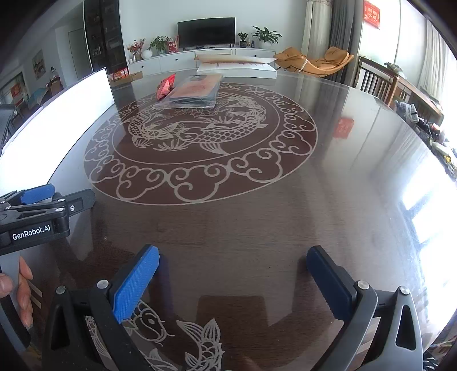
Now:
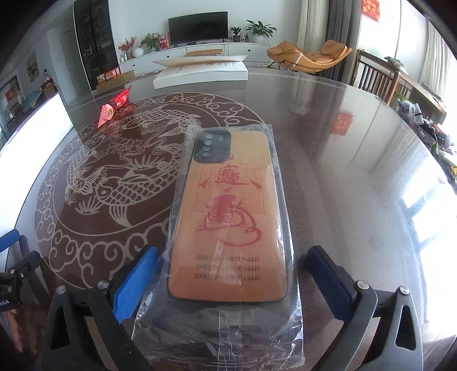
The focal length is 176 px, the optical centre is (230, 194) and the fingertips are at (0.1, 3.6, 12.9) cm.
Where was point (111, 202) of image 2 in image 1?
[200, 141]
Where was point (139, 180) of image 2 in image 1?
[223, 129]
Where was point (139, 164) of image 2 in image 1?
[217, 120]
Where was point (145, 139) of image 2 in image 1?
[214, 107]
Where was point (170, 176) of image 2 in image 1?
[249, 128]
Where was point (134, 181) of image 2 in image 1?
[219, 130]
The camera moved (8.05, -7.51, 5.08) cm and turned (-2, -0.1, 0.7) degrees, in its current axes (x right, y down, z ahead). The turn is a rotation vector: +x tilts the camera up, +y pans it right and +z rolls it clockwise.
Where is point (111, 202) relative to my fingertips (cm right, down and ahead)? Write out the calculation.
Same point in image 1: (200, 141)
Lens distortion: too large to triangulate
Depth ~ 14.2 cm
Right of the camera ~ -11.6 cm
Down from the camera ~ 0.8 cm
From the fingertips = (right, down, depth) - fingertips = (-11.6, 0.8, 14.2) - (0.1, 3.6, 12.9) = (-11.7, -2.8, 1.3) cm
Would closing now pinch that exact spot? no
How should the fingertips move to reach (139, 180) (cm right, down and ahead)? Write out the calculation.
Same point in image 1: (223, 129)
Lens distortion: too large to triangulate
Depth ~ 15.7 cm
Right of the camera ~ -9.1 cm
Down from the camera ~ -1.4 cm
From the fingertips = (right, down, depth) - fingertips = (-9.1, -1.4, 15.7) - (0.1, 3.6, 12.9) = (-9.2, -5.0, 2.8) cm
Would closing now pinch that exact spot? no
